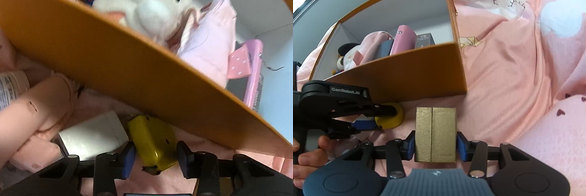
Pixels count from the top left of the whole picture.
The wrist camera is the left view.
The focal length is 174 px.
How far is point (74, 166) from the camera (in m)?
0.08
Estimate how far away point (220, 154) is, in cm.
21.0
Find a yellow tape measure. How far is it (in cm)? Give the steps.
Pixel: (153, 144)
Endpoints: (144, 115), (165, 169)
Apparent size = √((165 - 144)² + (169 - 115)²) = 58 px
Actual size ≈ 5.0 cm
Depth = focal length · actual size / apparent size = 174 · 5.0 / 58 = 15.0 cm
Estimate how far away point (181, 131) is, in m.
0.19
